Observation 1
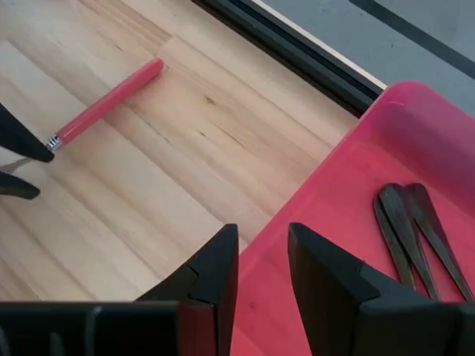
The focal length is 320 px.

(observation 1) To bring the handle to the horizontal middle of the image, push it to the right.
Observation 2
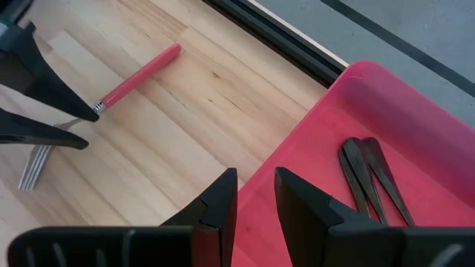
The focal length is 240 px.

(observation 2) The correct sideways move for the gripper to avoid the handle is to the right.
